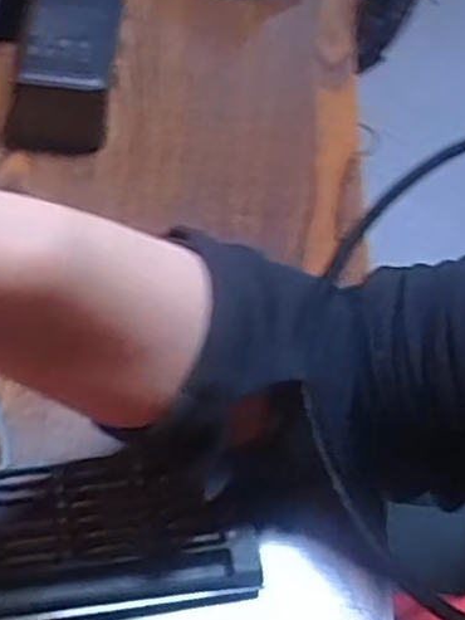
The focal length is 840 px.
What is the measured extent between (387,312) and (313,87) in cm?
25.0

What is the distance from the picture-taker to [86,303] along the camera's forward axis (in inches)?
8.60

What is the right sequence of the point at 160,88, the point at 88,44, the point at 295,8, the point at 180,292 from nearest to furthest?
1. the point at 180,292
2. the point at 88,44
3. the point at 160,88
4. the point at 295,8

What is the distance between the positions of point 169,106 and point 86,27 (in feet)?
0.226

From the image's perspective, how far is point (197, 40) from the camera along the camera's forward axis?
1.787ft

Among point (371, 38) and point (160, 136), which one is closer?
point (160, 136)

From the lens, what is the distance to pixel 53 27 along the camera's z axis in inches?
18.11

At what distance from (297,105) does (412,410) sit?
270 mm

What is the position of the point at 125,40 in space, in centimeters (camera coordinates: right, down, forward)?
(-6.8, -16.7, 52.4)

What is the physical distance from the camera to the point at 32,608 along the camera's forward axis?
327mm

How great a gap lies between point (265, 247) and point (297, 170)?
0.176 ft

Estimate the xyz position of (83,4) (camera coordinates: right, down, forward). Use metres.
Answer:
(-0.084, -0.172, 0.472)

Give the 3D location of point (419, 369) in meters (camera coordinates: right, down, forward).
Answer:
(0.066, 0.021, 0.313)

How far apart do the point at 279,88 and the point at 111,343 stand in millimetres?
333

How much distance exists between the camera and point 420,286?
33.9 cm

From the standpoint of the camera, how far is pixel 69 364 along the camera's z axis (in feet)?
0.781

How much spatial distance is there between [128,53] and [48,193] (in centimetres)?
11.6

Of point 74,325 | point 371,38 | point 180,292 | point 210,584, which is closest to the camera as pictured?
point 74,325

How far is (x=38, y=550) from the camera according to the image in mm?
335

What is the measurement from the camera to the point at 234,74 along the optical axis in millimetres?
532

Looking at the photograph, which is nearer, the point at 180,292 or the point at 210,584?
the point at 180,292

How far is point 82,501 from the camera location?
13.84 inches

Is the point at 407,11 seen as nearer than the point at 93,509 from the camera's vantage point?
No
